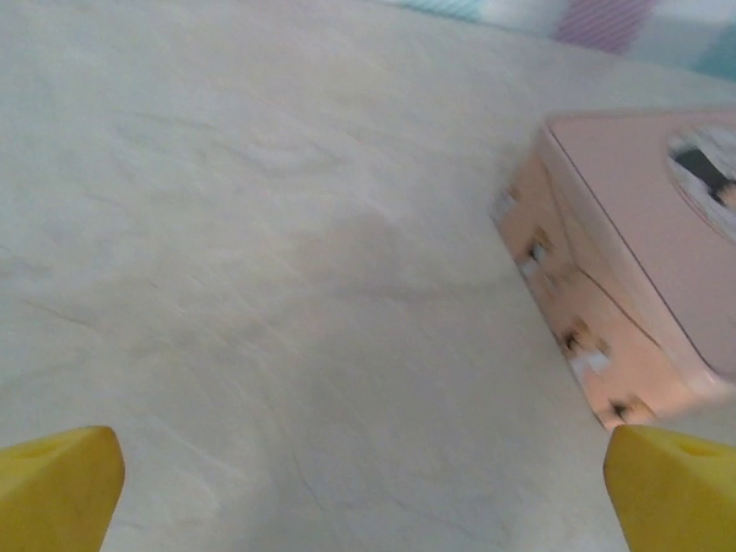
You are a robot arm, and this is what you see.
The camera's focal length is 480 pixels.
Input: The spot at [546, 375] is how far from the camera? I need it in inches. Reply in plain English.
Output: Judging by eye, the spot at [546, 375] is 12 inches from the camera.
Input: Judge whether the tin at [643, 264] lies more than 20 inches away from the camera.
Output: Nope
Input: Estimate how far the tin at [643, 264] lies from the spot at [626, 10] in the physical scene. I need it in inches. Reply in plain English.
Output: As the crow flies, the spot at [626, 10] to the tin at [643, 264] is 16 inches.
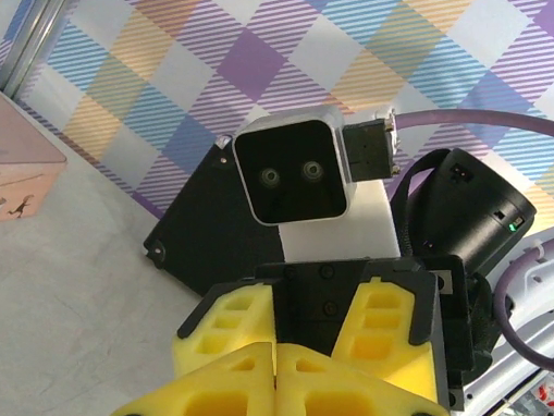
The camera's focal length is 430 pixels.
Input: The spot at [181, 316] is how far from the camera? I need it in inches. Reply in plain English.
Output: Judging by eye, the spot at [181, 316] is 22 inches from the camera.
Input: Judge whether the spot at [107, 19] lies more than 10 inches away from the camera.
Output: Yep
Input: Estimate how far the spot at [145, 159] lies from the spot at [241, 224] in the physical scene. I need it in inches. Reply in plain English.
Output: As the crow flies, the spot at [241, 224] to the spot at [145, 159] is 12 inches.
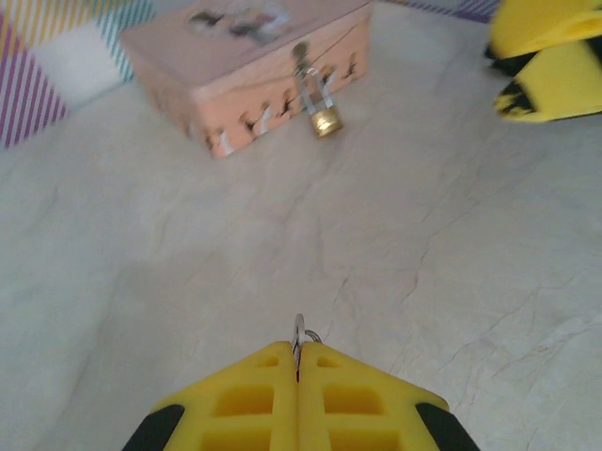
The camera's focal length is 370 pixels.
Input: The padlock at [326, 121] is how far from the camera? I need it in inches. Reply in plain English.
Output: Judging by eye, the padlock at [326, 121] is 15 inches from the camera.
Input: Judge whether the pink tin at [236, 66] lies more than 30 inches away from the camera.
Output: Nope
Input: Estimate how far the spot at [246, 315] lies from the padlock at [326, 121] in the physical scene. I need it in inches. Reply in plain English.
Output: As the crow flies, the padlock at [326, 121] to the spot at [246, 315] is 9 inches.
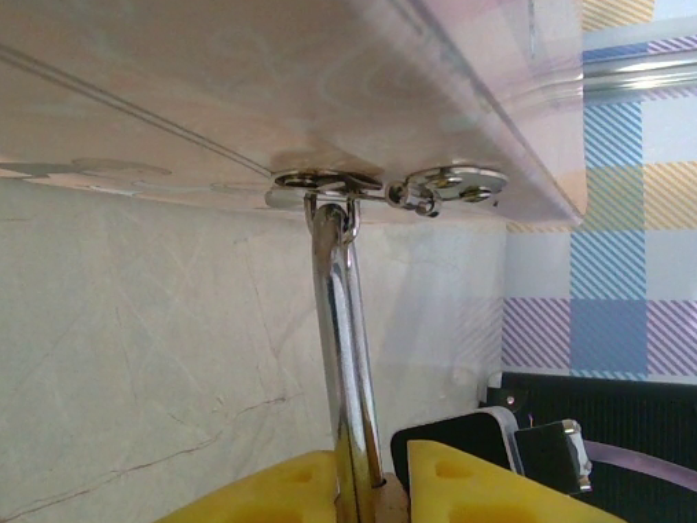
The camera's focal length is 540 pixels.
Input: The padlock at [382, 497] is how far from the camera? I need it in inches. Reply in plain English.
Output: Judging by eye, the padlock at [382, 497] is 3 inches from the camera.
Input: Judge whether the spot at [457, 128] lies more than 1 inch away from the camera.
Output: Yep
Input: Estimate how far the padlock at [382, 497] lies from the spot at [457, 128] in the physical scene. I need it in inches. Reply in plain English.
Output: As the crow flies, the spot at [457, 128] to the padlock at [382, 497] is 2 inches.
